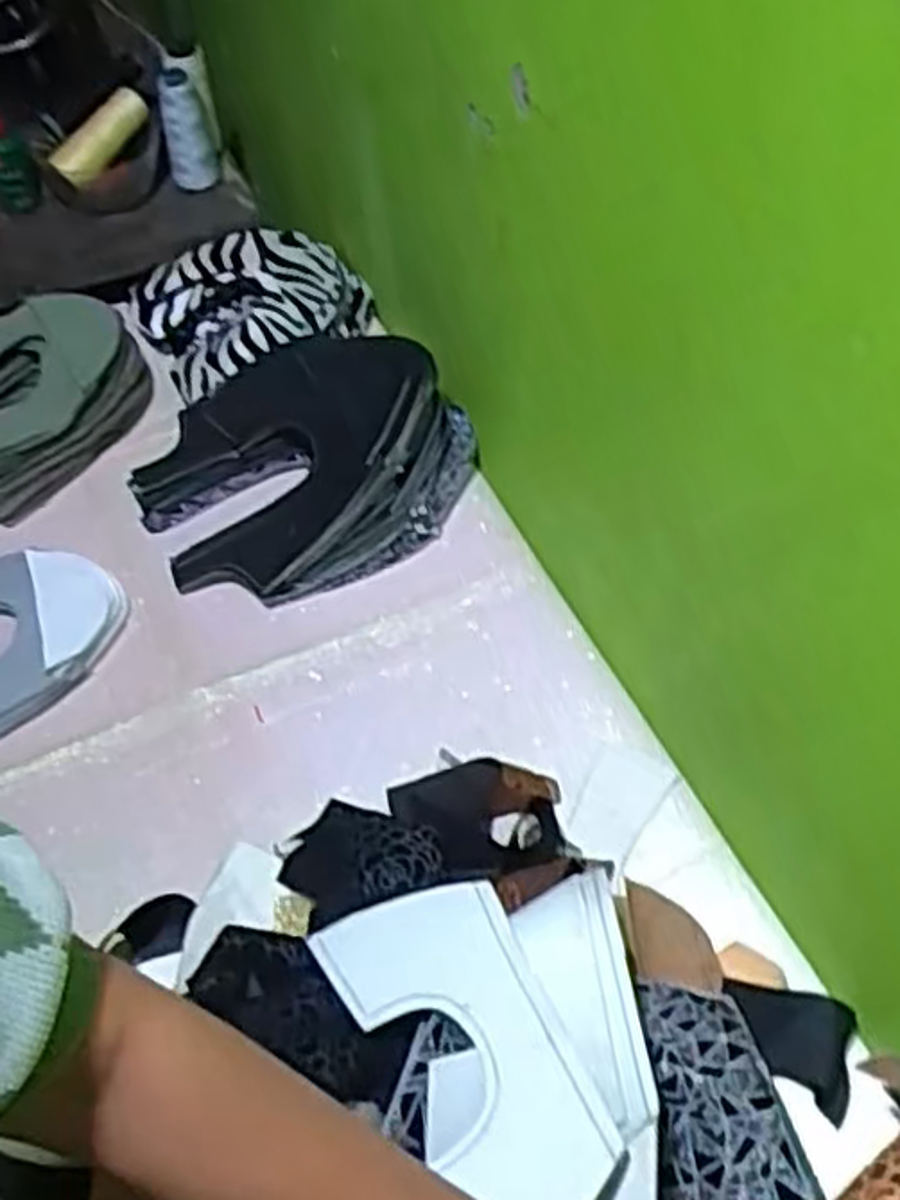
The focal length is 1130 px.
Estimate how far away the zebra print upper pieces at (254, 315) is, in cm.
96.1
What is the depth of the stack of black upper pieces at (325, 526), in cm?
86.0
